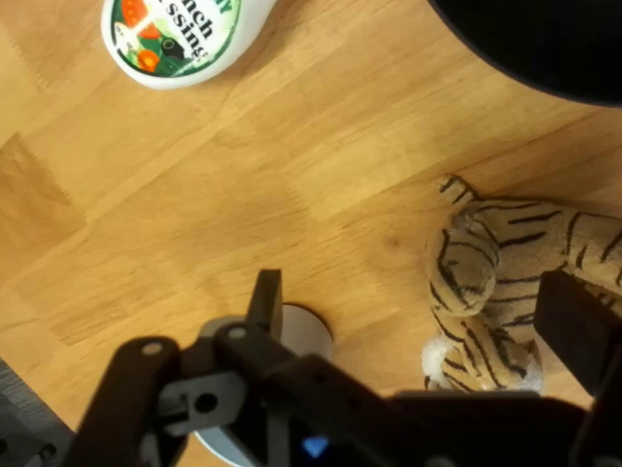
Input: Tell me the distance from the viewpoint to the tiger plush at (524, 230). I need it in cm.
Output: 21.0 centimetres.
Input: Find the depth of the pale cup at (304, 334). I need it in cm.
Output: 30.1 centimetres.
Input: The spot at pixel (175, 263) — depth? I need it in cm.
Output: 34.2 centimetres.
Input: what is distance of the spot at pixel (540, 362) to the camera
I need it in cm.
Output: 24.2 centimetres.
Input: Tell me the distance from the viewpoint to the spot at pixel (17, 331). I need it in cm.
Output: 44.5 centimetres.
